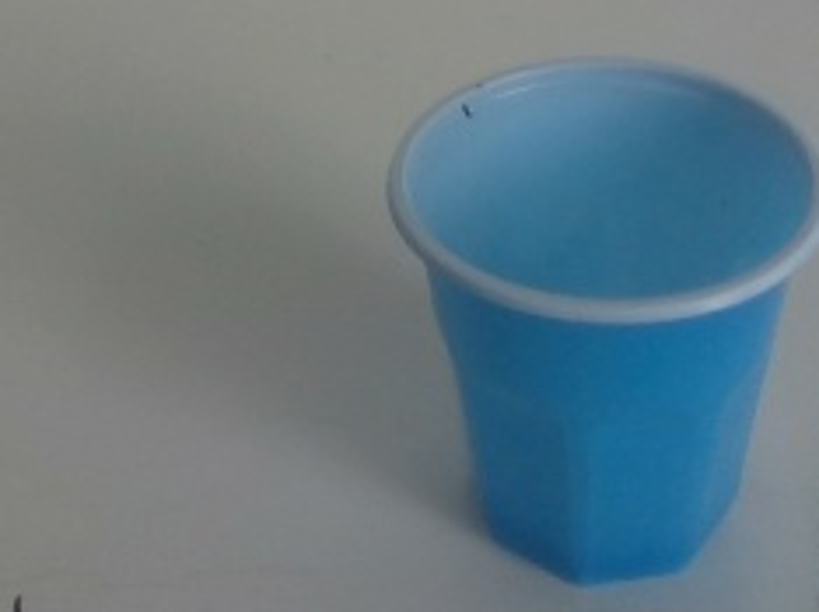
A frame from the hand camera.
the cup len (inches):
3.6
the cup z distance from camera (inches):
11.9
